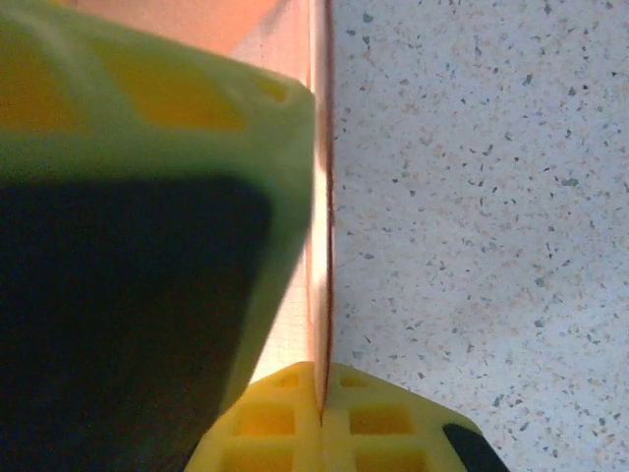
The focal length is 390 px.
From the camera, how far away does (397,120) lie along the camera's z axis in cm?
15.5

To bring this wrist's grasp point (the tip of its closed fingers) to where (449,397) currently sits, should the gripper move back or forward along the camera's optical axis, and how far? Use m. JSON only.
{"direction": "forward", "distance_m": 0.063}

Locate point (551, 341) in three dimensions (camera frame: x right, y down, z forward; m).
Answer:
(0.099, 0.043, 0.161)

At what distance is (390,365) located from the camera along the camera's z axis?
6.07 inches

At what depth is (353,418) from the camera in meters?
0.07

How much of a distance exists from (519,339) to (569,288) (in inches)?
1.22

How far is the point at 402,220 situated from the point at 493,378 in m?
0.08

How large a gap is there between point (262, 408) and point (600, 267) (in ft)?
0.53

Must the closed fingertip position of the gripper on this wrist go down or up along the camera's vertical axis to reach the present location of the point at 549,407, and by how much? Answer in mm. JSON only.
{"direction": "down", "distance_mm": 36}

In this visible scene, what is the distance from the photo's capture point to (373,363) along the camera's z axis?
154 mm

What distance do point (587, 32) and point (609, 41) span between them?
0.01m

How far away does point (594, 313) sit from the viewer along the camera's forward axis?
0.16 m

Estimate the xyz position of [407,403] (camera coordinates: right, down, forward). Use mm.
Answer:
(17, 30, 70)

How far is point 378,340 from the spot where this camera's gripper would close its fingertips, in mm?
66

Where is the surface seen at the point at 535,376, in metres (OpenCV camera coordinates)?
(0.092, 0.057, 0.160)

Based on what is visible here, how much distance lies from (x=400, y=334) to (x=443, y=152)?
7.6 centimetres

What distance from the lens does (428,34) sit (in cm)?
15.7

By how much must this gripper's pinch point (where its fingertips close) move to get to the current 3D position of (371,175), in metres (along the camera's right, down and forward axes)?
(0.021, -0.060, 0.061)

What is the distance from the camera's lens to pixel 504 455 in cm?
15.8

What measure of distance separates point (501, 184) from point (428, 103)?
45mm

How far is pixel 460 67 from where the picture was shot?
0.518 feet

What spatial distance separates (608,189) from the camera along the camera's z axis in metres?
0.16
